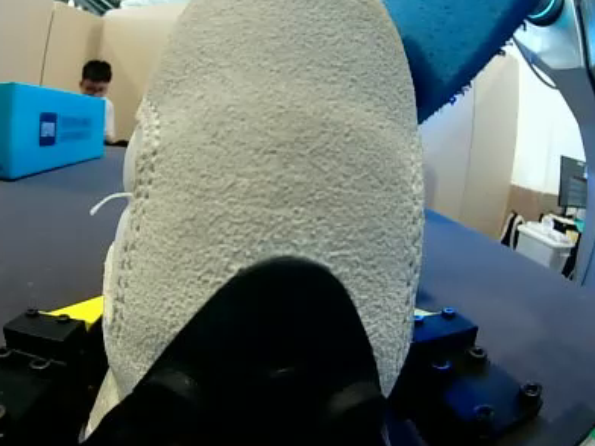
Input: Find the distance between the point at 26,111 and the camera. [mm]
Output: about 316 millimetres
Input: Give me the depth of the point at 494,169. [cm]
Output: about 252.6 centimetres
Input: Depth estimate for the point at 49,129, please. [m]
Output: about 0.390 metres
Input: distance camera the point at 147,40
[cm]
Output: about 206.3 centimetres
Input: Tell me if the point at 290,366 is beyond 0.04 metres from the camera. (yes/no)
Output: yes
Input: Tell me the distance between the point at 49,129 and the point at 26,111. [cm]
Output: about 7.7 centimetres
